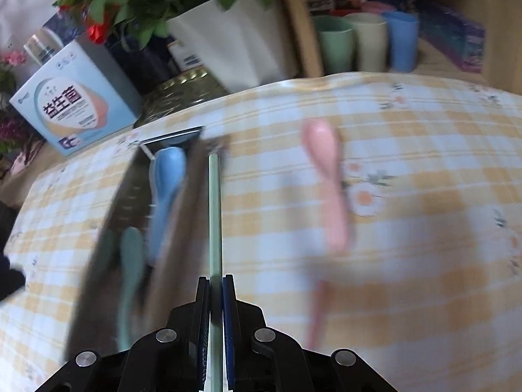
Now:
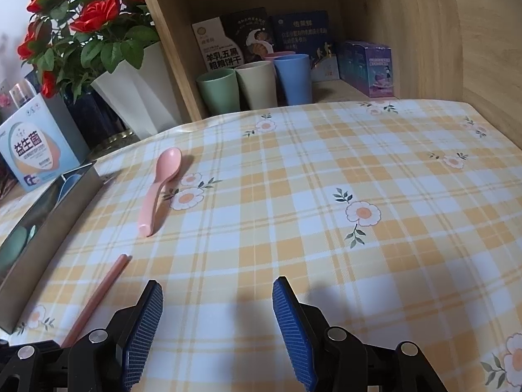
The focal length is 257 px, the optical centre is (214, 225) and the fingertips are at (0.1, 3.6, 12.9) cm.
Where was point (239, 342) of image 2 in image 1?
[453, 369]
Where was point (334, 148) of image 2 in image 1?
[476, 151]
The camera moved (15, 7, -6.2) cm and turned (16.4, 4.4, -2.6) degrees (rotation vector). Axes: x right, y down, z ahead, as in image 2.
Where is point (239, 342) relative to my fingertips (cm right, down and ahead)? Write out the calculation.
Same point in image 1: (453, 369)
Lens distortion: too large to triangulate
Depth ≈ 14.1 cm
Right of the camera ≈ 1.5 cm
Down from the camera ≈ 7.0 cm
Offset = (right, down, depth) - fingertips = (1.5, 7.0, 14.1) - (0.1, 3.6, 12.9) = (1.4, 3.4, 1.2) cm
Would the fingertips close on that exact spot? no
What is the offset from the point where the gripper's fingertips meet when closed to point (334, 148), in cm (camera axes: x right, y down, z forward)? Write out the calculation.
Same point in image 1: (476, 151)
Lens distortion: too large to triangulate
Depth ≈ 26.3 cm
Right of the camera ≈ 13.8 cm
Down from the camera ≈ -8.8 cm
Offset = (right, down, depth) - fingertips = (13.8, -8.8, 26.3) - (0.1, 3.6, 12.9) = (13.7, -12.4, 13.4) cm
Would the fingertips close on that exact spot? no
